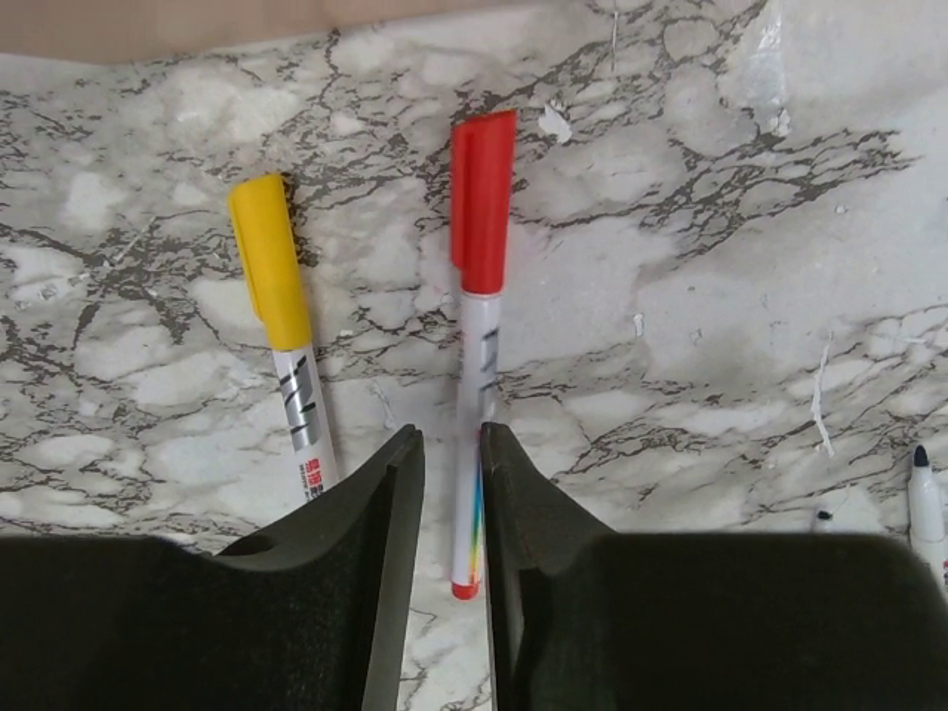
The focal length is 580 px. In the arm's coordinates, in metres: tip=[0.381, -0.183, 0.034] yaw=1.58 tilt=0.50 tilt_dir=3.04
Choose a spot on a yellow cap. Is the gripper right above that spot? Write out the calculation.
Yellow cap: pixel (258, 200)
Going straight down, the gripper lands at: (449, 405)
Error right in the image: about -0.042 m
Error up in the image: about 0.058 m
Image right, in the arm's axes = (cos(yaw), sin(yaw)) = (cos(1.58), sin(1.58)) = (-0.009, 1.000)
Image up, in the arm's axes = (-sin(yaw), cos(yaw)) = (-1.000, -0.009)
Move = error right * image right + error up * image up = -0.042 * (-0.009, 1.000) + 0.058 * (-1.000, -0.009) = (-0.058, -0.043) m
New position = tip + move = (0.381, -0.183) + (-0.058, -0.043) = (0.323, -0.226) m
Distance to move = sqrt((-0.058)^2 + (-0.043)^2) = 0.072 m
Lined up (within 0.02 m)? 0.072 >= 0.02, so no
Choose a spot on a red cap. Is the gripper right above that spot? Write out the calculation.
Red cap: pixel (482, 141)
Going straight down, the gripper lands at: (449, 405)
Error right in the image: about 0.008 m
Error up in the image: about 0.071 m
Image right, in the arm's axes = (cos(yaw), sin(yaw)) = (cos(1.58), sin(1.58)) = (-0.009, 1.000)
Image up, in the arm's axes = (-sin(yaw), cos(yaw)) = (-1.000, -0.009)
Move = error right * image right + error up * image up = 0.008 * (-0.009, 1.000) + 0.071 * (-1.000, -0.009) = (-0.071, 0.007) m
New position = tip + move = (0.381, -0.183) + (-0.071, 0.007) = (0.310, -0.176) m
Distance to move = sqrt((-0.071)^2 + 0.007^2) = 0.071 m
Lined up (within 0.02 m)? 0.071 >= 0.02, so no
